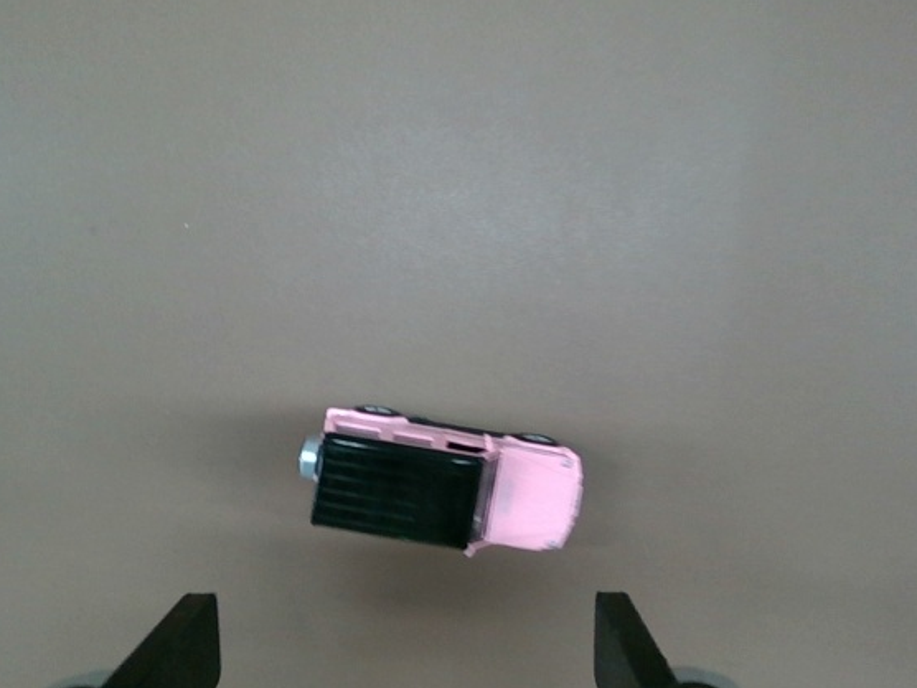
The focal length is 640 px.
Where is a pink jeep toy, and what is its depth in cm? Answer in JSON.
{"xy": [398, 477], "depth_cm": 27.6}
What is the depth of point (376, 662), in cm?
33.2
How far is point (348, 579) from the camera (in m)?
0.329
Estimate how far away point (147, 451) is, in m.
0.324
